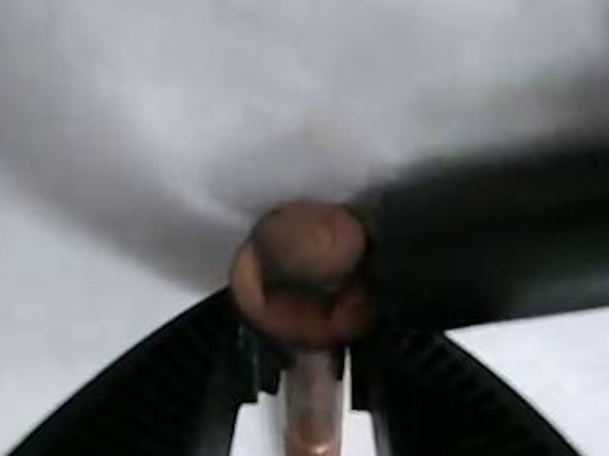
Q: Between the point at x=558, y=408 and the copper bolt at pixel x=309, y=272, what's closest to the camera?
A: copper bolt at pixel x=309, y=272
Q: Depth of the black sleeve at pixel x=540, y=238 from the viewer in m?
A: 0.112
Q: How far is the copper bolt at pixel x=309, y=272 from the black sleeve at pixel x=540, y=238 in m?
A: 0.033
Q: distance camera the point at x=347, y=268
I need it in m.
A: 0.118
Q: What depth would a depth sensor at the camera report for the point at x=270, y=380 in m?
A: 0.129
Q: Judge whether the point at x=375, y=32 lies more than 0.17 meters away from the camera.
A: no
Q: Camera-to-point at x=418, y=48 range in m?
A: 0.101
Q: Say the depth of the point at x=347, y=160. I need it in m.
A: 0.115
